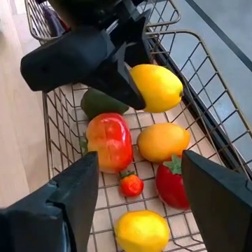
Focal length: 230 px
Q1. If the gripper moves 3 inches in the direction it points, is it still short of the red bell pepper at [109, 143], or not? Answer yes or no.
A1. yes

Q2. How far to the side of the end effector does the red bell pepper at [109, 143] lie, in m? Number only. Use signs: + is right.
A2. -0.019

